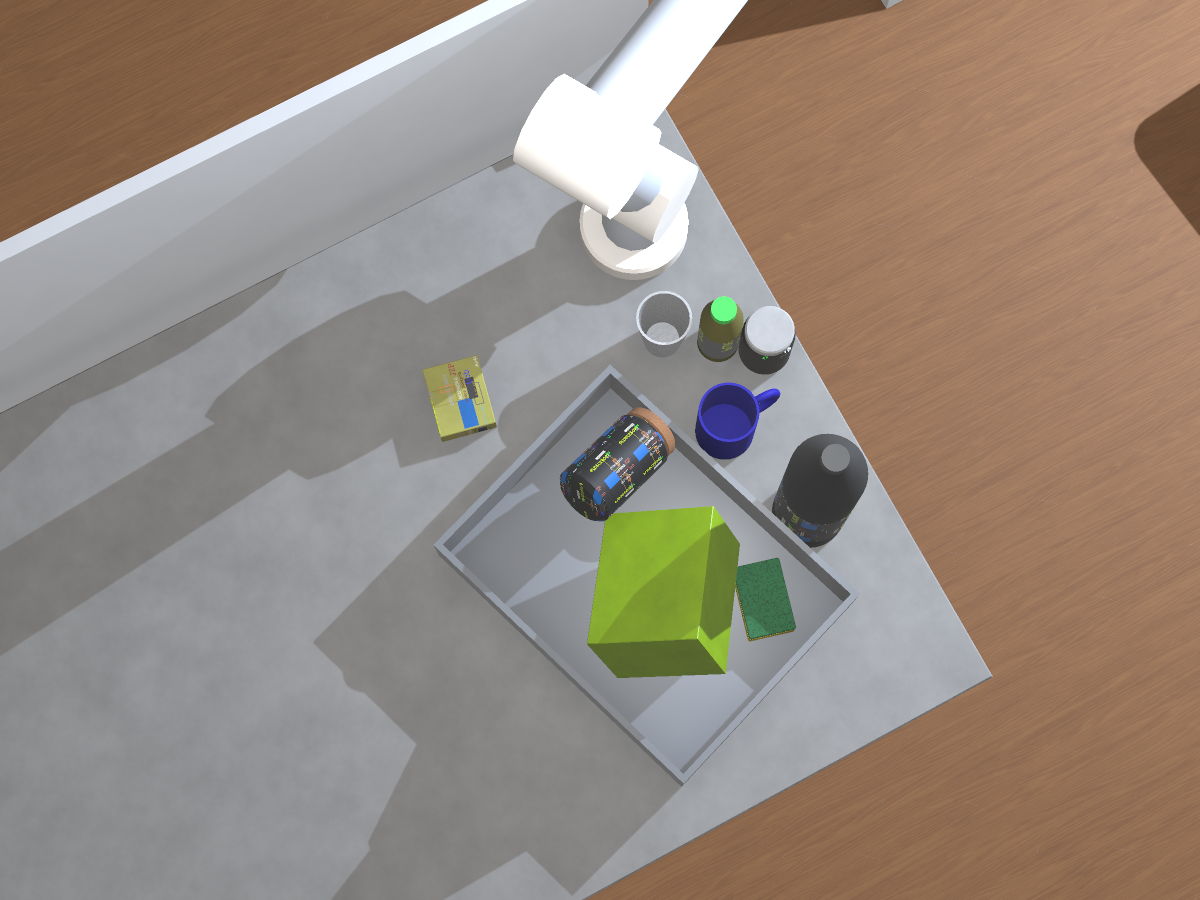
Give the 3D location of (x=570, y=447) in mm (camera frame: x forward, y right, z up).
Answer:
(2458, -36, 3)

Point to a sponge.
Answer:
[764,600]

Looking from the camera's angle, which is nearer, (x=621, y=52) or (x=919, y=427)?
(x=621, y=52)

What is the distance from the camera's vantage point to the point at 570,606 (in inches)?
95.12

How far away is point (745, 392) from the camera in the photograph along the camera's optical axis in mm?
2381

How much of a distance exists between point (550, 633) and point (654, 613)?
0.194 m

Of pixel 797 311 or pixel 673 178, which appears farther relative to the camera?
pixel 797 311

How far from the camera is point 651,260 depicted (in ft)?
8.119

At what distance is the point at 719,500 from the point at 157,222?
736mm

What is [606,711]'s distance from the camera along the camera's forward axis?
92.06 inches

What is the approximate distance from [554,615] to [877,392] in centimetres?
119.6

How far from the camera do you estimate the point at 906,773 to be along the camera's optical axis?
130.22 inches

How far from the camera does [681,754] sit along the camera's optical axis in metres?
2.378

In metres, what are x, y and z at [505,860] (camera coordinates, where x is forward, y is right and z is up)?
(2.356, -0.110, -0.479)

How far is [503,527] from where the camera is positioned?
7.996 feet

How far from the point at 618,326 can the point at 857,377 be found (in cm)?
104.5

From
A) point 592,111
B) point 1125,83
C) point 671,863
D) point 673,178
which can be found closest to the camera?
point 592,111

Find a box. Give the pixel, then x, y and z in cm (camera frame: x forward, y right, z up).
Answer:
(664,593), at (226.9, 7.2, -16.1)

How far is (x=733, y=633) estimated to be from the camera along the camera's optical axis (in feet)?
7.900
